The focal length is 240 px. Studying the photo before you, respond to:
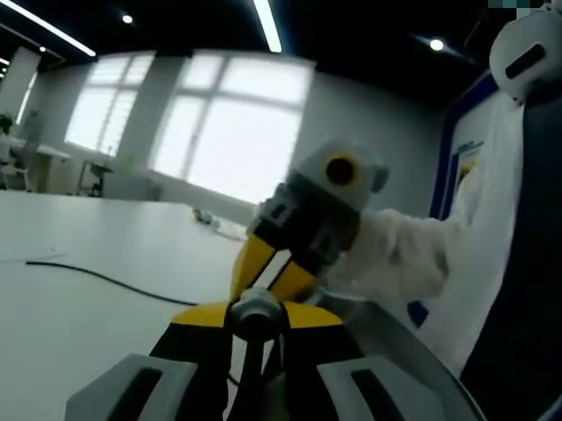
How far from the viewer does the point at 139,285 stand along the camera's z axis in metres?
0.519

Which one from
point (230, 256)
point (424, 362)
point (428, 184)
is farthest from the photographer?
point (428, 184)

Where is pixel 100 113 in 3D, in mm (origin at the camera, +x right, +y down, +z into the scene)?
(-2605, -1398, 2574)

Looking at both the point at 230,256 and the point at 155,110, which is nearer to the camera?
the point at 230,256

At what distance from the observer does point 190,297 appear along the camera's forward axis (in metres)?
0.574

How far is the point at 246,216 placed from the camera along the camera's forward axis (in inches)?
97.63

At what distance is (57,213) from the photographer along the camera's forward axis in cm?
64.2

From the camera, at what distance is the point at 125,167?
2.533 m

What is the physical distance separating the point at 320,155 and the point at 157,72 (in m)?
3.324

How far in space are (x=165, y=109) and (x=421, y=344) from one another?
3086mm

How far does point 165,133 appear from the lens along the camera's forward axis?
8.279 feet

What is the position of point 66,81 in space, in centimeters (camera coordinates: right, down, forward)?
(-391.5, -235.5, 261.3)

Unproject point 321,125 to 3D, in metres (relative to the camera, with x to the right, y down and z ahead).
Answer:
(0.431, -0.867, 2.364)

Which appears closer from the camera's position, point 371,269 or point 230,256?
point 371,269

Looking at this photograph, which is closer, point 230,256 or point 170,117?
point 230,256

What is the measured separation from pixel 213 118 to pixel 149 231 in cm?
188.7

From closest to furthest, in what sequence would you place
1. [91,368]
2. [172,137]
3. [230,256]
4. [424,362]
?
[424,362], [91,368], [230,256], [172,137]

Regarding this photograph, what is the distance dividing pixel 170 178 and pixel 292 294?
8.947 feet

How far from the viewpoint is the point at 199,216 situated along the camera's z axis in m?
1.604

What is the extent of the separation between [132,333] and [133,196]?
1508 mm

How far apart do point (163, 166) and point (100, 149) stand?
116.5 cm

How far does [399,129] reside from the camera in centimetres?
228.8

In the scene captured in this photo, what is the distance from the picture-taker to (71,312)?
0.288 metres
